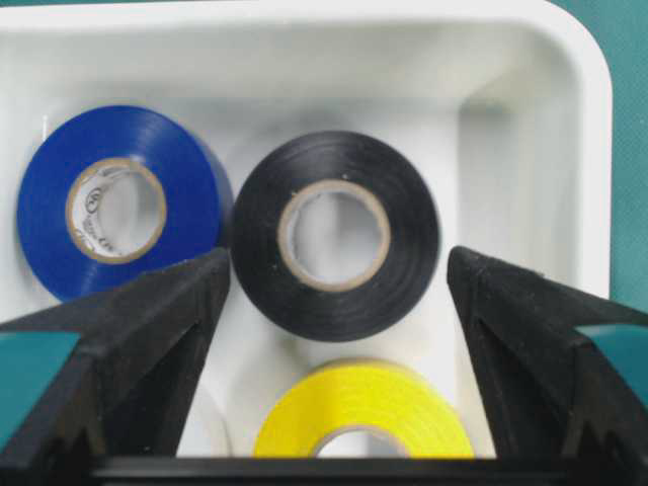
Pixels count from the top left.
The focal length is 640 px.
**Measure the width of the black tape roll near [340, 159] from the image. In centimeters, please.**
Looks like 6.7 cm.

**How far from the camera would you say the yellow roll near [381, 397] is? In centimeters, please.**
It's 20.6 cm away.

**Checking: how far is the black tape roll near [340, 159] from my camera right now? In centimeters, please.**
I'd say 20.9 cm.

